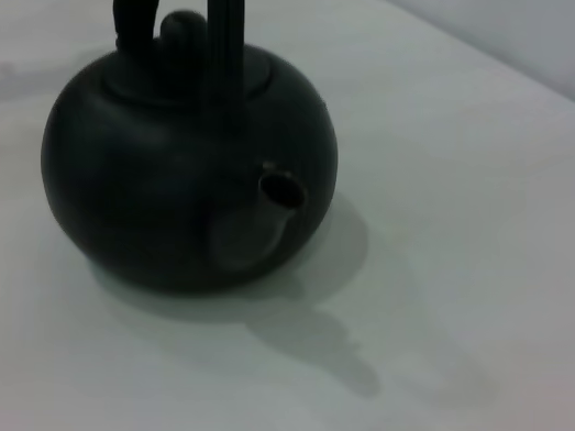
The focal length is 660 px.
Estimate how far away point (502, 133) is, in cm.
41.6
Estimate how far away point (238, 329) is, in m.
0.283
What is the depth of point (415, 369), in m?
0.264
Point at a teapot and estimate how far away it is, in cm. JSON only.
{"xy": [188, 175], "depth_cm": 24.5}
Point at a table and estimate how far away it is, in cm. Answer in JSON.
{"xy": [464, 208], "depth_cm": 35.2}
